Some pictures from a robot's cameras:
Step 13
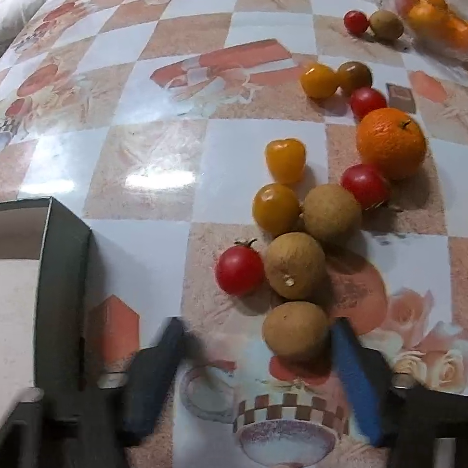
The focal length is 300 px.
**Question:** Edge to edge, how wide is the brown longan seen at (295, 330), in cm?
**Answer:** Approx. 2.6 centimeters

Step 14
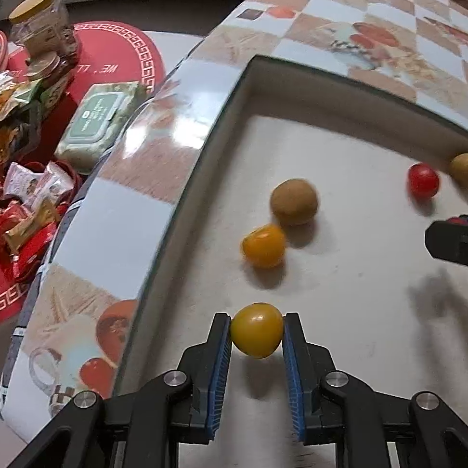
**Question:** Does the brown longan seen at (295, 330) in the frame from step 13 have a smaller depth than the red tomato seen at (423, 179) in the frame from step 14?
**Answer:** Yep

